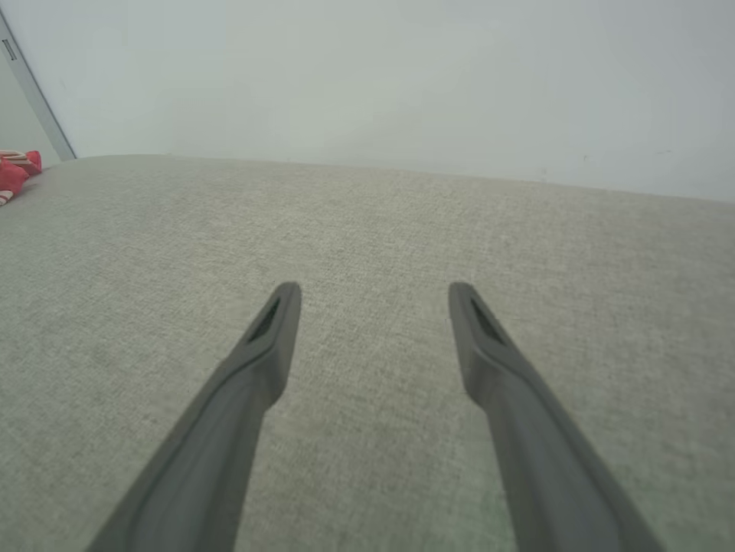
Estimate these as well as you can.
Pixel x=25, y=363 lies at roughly six inches from the camera.
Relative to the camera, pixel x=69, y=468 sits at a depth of five inches.
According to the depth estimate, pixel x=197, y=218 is ten inches from the camera.
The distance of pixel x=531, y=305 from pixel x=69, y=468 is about seven inches.
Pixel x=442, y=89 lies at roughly sixteen inches from the camera.
